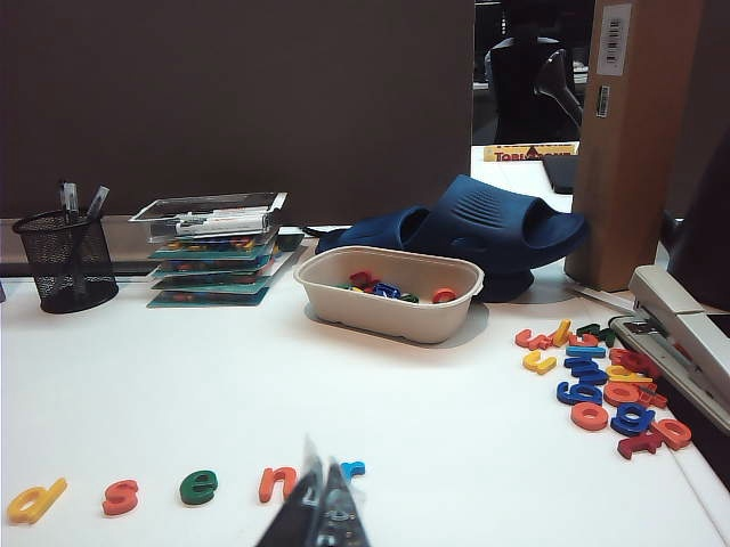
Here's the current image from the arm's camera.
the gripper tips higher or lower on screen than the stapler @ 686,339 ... lower
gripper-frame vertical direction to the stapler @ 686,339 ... down
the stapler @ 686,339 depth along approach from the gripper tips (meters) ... 0.252
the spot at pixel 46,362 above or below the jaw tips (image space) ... above
